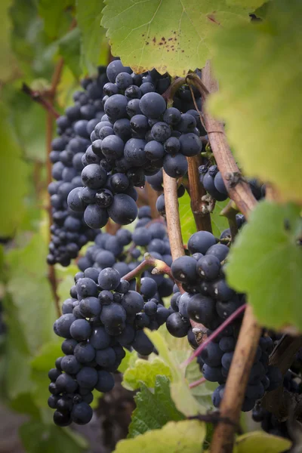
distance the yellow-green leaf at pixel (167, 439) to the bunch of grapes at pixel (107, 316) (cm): 8.0
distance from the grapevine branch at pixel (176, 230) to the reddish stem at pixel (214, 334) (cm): 8.8
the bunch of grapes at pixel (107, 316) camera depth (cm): 38.3
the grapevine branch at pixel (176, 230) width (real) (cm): 0.8
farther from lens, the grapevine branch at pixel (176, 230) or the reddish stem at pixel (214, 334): grapevine branch
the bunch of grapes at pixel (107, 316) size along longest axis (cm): 13.8
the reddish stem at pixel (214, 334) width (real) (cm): 0.3
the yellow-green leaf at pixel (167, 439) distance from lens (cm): 33.6
